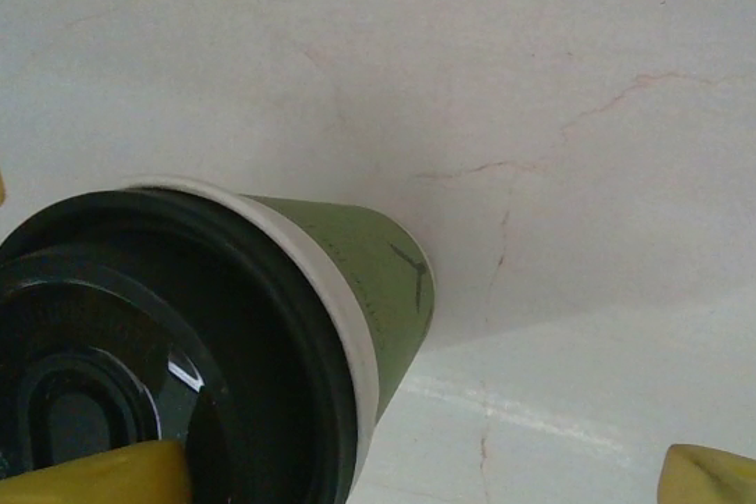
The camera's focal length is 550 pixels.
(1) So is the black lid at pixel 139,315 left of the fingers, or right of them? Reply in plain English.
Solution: Relative to the end effector, the black lid at pixel 139,315 falls on the left.
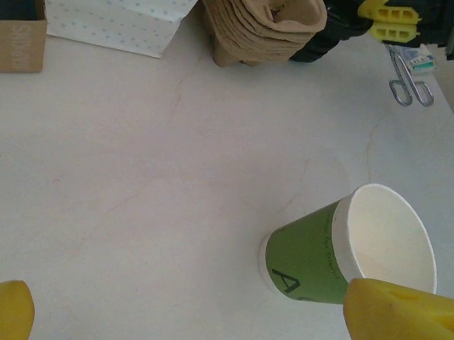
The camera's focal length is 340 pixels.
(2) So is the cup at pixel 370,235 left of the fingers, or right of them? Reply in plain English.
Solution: Relative to the end effector, the cup at pixel 370,235 falls on the right.
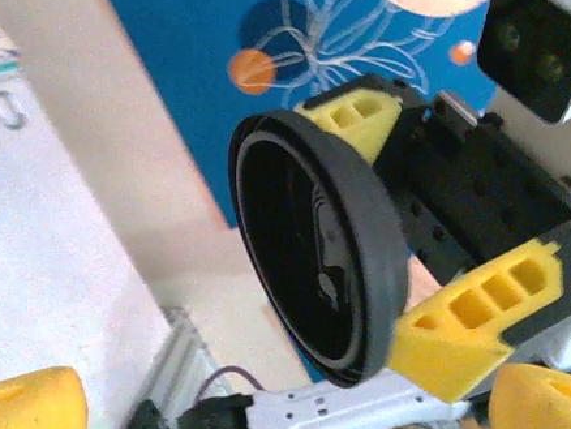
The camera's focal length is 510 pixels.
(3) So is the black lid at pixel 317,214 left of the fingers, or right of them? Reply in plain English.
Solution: Relative to the end effector, the black lid at pixel 317,214 falls on the right.
